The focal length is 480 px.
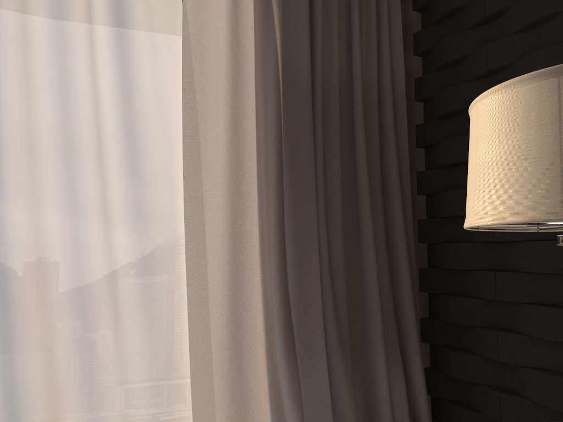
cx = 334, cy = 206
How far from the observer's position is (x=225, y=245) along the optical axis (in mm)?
1581

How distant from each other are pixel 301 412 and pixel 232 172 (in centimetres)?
80

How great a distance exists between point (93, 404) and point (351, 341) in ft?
2.95

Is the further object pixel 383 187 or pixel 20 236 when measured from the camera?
pixel 383 187

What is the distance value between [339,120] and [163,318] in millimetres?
962

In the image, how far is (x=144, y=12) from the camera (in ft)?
4.85

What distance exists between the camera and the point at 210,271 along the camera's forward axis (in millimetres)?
1546

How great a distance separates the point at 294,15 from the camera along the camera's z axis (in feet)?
5.93

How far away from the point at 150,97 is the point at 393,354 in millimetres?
1254

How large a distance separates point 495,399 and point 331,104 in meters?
1.21

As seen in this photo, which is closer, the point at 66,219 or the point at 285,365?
the point at 66,219

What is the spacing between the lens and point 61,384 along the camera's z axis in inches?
51.0

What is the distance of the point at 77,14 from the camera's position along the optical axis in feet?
4.44

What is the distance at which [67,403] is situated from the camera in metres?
1.31

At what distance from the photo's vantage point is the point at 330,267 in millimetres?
1737

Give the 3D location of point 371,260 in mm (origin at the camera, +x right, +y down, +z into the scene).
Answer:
(138, 203, 1798)

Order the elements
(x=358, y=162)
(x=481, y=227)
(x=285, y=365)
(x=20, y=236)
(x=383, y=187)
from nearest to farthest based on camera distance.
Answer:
(x=481, y=227) < (x=20, y=236) < (x=285, y=365) < (x=358, y=162) < (x=383, y=187)

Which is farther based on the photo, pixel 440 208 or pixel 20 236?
pixel 440 208

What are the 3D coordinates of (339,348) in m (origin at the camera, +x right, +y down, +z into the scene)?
(0.02, 0.50, 1.69)

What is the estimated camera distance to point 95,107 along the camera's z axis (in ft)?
4.57

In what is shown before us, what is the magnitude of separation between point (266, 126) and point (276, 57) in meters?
0.25

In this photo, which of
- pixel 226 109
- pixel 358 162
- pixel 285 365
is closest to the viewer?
pixel 285 365

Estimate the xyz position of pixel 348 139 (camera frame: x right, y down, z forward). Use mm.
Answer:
(56, -271, 1977)
